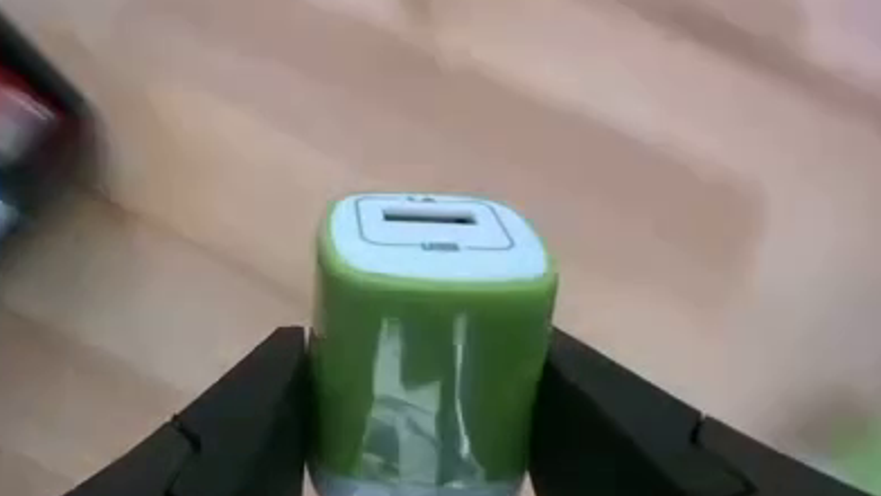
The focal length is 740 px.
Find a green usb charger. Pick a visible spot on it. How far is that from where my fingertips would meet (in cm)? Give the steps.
Where the fingertips would meet: pixel (432, 371), depth ≈ 10.9 cm
Green usb charger: pixel (431, 357), depth ≈ 8.3 cm
Ahead = object depth - fingertip depth = 8.3 - 10.9 = -2.6 cm
Right of the fingertips ≈ -0.3 cm
Down from the fingertips ≈ -0.6 cm
Total distance = √(ahead² + right² + down²) = √((-2.6)² + (-0.3)² + (-0.6)²) = 2.7 cm
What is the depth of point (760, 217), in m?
0.23
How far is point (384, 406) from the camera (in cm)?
8.6
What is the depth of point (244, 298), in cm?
24.1
